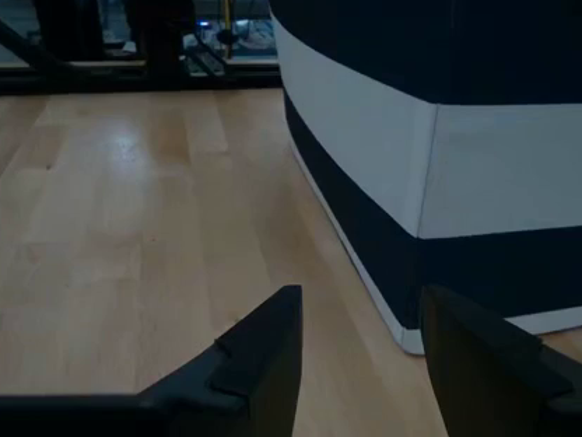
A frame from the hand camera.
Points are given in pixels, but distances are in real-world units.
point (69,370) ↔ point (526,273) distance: 25.9 centimetres.
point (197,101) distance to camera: 66.6 centimetres.
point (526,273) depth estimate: 23.9 centimetres.
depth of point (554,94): 17.8 centimetres.
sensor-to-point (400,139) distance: 20.1 centimetres.
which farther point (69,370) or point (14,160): Point (14,160).
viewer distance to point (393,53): 19.3 centimetres.
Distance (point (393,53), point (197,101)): 51.4 centimetres.
